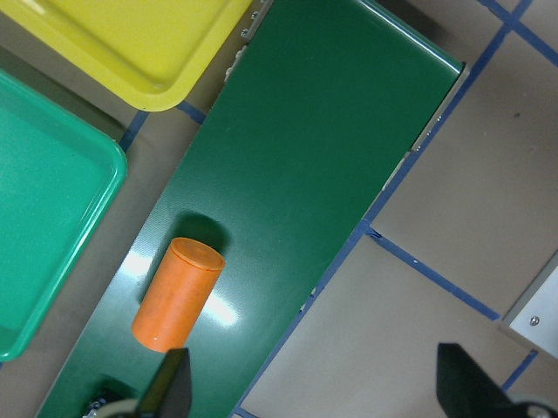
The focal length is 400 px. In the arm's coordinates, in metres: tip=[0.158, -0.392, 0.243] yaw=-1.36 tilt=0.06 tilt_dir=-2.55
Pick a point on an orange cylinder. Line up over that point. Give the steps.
Orange cylinder: pixel (190, 267)
Spot straight below the gripper: (290, 247)
Error right in the picture ~ -0.077 m
Error up in the picture ~ -0.006 m
Picture right, in the arm's axes = (cos(yaw), sin(yaw)) = (cos(-1.36), sin(-1.36)) = (0.209, -0.978)
Picture up, in the arm's axes = (-sin(yaw), cos(yaw)) = (0.978, 0.209)
Move = error right * picture right + error up * picture up = -0.077 * (0.209, -0.978) + (-0.006) * (0.978, 0.209) = (-0.022, 0.074) m
Target = tip + move = (0.158, -0.392) + (-0.022, 0.074) = (0.136, -0.318) m
Length of the move = sqrt((-0.022)**2 + 0.074**2) = 0.077 m
Lined up before moving (within 0.02 m)? 0.077 >= 0.02, so no
